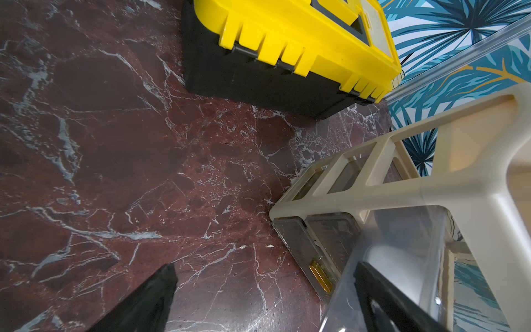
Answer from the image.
To center on the beige organiser at (478,182), the arm must translate right.
To center on the small gold handle at (316,267), the arm must translate right.
The gripper's vertical error to the beige organiser at (478,182), expressed in its own frame, is 2.5 centimetres up.
The small gold handle at (316,267) lies ahead of the gripper tips, along the gripper axis, by 11.4 centimetres.
In the pointing direction, the distance still to close between the jaws and the beige organiser at (478,182) is 3.8 centimetres.
